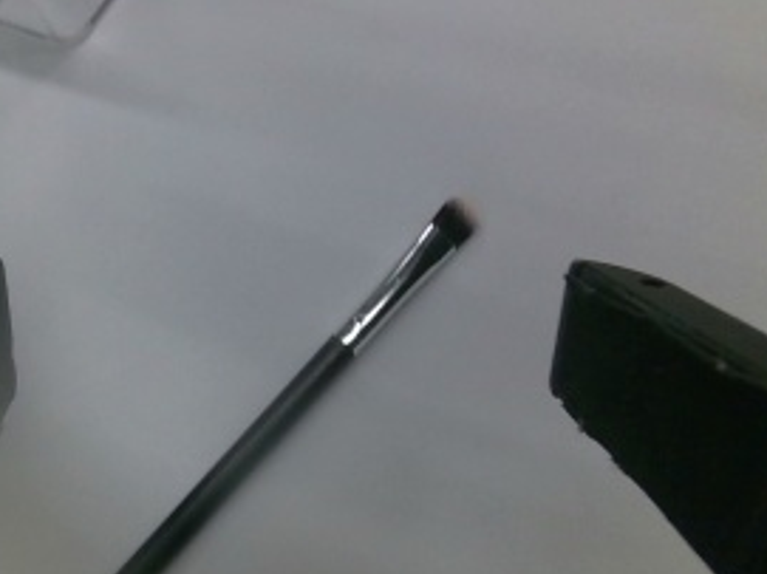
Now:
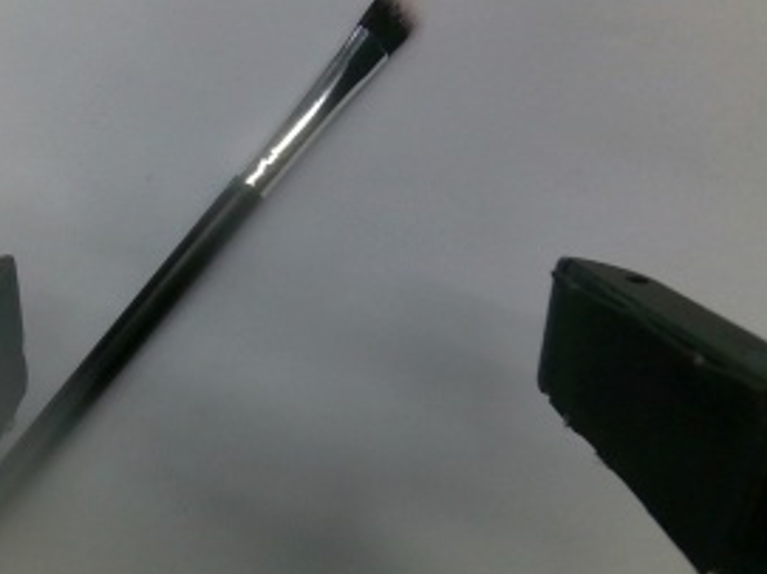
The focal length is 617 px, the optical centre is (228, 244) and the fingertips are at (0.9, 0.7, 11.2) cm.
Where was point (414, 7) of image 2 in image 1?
[474, 212]
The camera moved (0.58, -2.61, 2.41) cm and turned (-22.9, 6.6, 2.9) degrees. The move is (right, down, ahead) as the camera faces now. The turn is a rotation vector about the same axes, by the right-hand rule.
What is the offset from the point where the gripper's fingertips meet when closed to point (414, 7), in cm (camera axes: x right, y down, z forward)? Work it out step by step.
In image 1: (474, 212)
Lens distortion: small
Without the rotation = (474, 212) rotated by (22.9, -6.6, -2.9) degrees = (408, -61)
Parallax in y = -61 - 7 = -68 px
Pixels from centre = -61 - 244 = -305 px
Depth = (focal length · move down - pixels from centre · move ahead) / parallax = (617 · (-2.61) - (-305) · 2.41) / (-68) = (-1610.37 - (-735.05)) / (-68) = -875.32 / (-68) = 12.9 cm
Right of the camera = (x - centre x) · depth / focal length = (414 - 228) · 12.9 / 617 = 3.9 cm
Down from the camera = (y - centre y) · depth / focal length = (7 - 244) · 12.9 / 617 = -5.0 cm
Offset = (right, down, depth) - fingertips = (3.9, -5.0, 12.9) - (0.9, 0.7, 11.2) = (3.0, -5.7, 1.7) cm
Between the fingers? no
